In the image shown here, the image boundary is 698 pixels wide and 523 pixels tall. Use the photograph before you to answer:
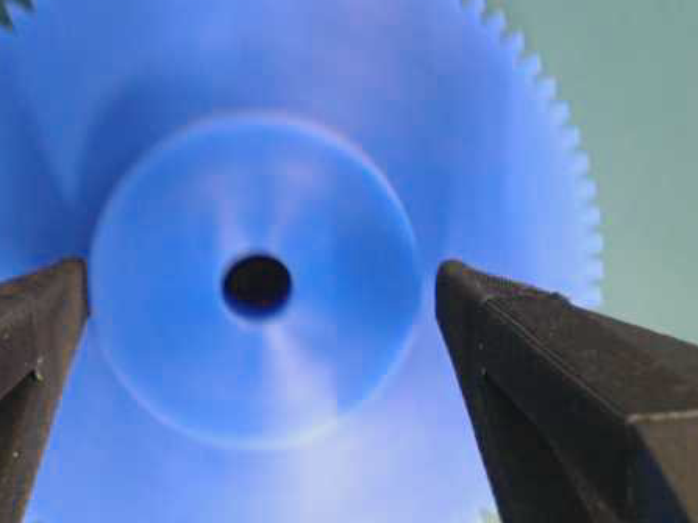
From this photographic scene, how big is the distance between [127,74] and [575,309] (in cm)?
7.9

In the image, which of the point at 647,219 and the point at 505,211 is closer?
the point at 505,211

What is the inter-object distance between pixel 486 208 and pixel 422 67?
2.6 centimetres

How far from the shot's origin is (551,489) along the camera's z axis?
0.432 ft

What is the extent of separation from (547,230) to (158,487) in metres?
0.080

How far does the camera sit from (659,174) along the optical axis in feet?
0.672

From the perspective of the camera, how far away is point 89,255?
6.26 inches

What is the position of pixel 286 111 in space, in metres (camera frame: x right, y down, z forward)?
(-0.010, -0.024, 0.160)

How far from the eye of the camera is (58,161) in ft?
0.521

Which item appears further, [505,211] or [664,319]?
[664,319]

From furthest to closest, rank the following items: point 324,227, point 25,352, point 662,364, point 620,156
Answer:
1. point 620,156
2. point 324,227
3. point 25,352
4. point 662,364

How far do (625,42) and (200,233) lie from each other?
0.098 m

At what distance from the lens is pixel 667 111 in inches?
8.02

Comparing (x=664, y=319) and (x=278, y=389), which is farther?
(x=664, y=319)

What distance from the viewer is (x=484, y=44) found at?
6.59 inches

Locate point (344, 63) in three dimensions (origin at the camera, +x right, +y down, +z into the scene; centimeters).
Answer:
(-0.1, -3.2, 16.2)

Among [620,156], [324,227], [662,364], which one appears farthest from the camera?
[620,156]

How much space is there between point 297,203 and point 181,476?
0.051 meters

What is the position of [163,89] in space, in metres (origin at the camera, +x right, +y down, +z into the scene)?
(-0.030, -0.028, 0.158)

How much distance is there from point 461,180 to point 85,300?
0.066m

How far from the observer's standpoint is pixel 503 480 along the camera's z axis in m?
0.135

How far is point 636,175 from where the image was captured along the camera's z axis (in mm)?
204

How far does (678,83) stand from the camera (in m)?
0.203
